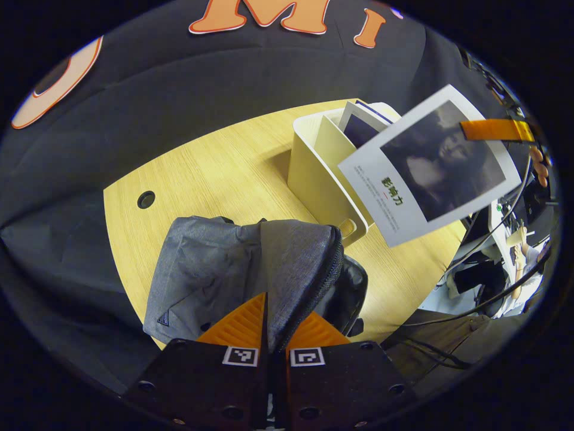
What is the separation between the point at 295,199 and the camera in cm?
44.4

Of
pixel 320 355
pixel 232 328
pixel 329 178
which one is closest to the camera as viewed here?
pixel 320 355

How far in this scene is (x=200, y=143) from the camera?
19.89 inches

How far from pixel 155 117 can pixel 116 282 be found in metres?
0.689

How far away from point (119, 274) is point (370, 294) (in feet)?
1.929

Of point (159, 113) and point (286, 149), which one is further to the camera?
point (286, 149)

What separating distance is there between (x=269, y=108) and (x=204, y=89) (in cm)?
26.0

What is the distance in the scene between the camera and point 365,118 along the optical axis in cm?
28.2

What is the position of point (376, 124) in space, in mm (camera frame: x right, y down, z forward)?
(159, -180, 273)

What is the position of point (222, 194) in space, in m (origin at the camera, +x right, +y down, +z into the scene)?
(-0.152, -0.058, 0.432)

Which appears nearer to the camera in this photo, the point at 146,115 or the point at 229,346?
the point at 229,346

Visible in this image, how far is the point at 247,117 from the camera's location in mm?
543

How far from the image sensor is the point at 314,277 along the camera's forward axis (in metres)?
0.112

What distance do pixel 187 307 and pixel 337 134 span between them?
1.516ft

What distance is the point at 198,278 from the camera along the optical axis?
30.7 cm

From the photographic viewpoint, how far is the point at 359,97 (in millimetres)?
668

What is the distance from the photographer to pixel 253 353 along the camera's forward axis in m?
0.061
